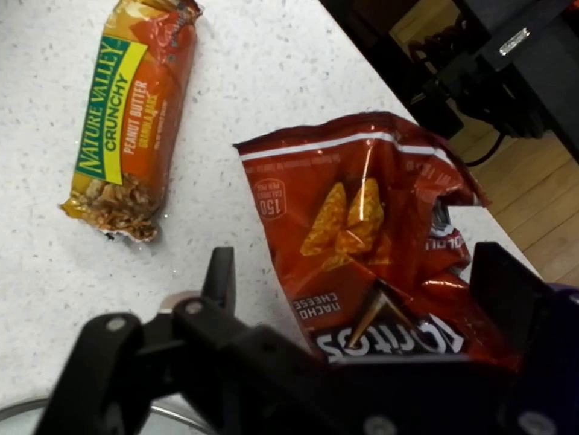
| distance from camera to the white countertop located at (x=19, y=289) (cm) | 24.9 |
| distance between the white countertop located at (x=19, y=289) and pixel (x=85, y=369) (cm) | 19.4 |
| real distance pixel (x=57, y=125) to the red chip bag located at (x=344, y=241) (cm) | 16.5 |
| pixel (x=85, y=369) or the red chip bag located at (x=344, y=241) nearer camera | pixel (x=85, y=369) |
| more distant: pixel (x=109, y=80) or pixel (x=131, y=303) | pixel (x=131, y=303) |
